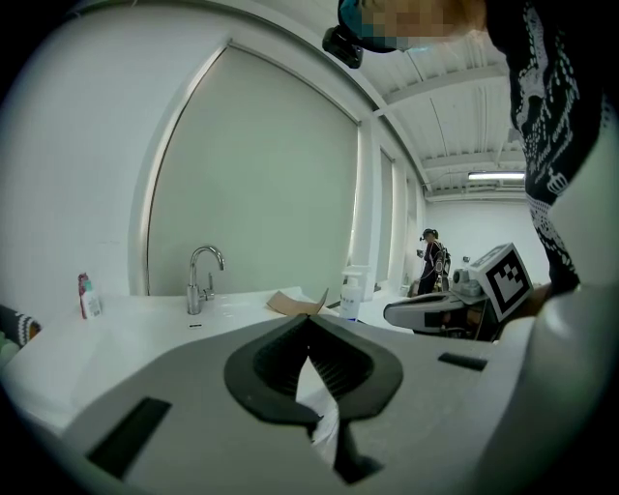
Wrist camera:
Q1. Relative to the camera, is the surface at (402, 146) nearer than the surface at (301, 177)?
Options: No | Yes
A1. No

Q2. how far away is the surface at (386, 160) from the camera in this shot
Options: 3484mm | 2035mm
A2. 2035mm

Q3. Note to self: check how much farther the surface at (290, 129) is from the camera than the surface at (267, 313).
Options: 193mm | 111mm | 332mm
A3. 332mm

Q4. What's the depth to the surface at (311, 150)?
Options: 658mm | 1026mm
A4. 1026mm

